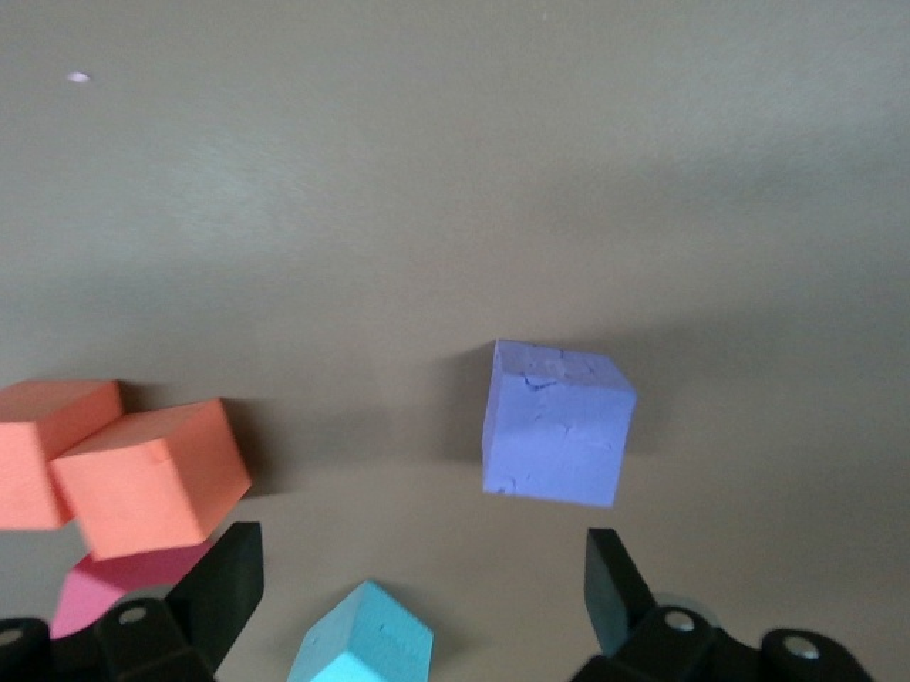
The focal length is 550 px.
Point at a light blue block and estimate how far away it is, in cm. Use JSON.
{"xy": [367, 640], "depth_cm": 31.3}
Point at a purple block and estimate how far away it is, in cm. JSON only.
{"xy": [560, 405], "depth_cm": 25.0}
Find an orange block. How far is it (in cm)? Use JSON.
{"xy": [157, 479], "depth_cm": 27.2}
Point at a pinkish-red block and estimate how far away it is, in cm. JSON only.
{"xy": [95, 586], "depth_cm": 29.5}
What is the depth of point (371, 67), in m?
0.27
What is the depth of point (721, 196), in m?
0.28
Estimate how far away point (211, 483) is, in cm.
29.7
